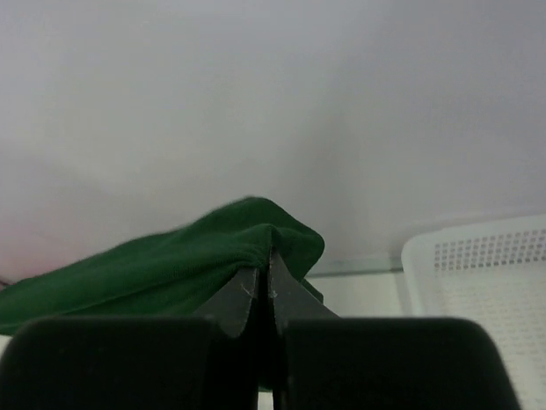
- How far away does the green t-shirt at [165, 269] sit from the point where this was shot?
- 13.5 centimetres
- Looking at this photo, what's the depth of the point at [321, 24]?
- 28.9 centimetres
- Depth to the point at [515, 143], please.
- 37.6 centimetres
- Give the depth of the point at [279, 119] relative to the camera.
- 36.9 centimetres
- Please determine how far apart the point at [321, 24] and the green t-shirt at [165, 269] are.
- 25.0 centimetres
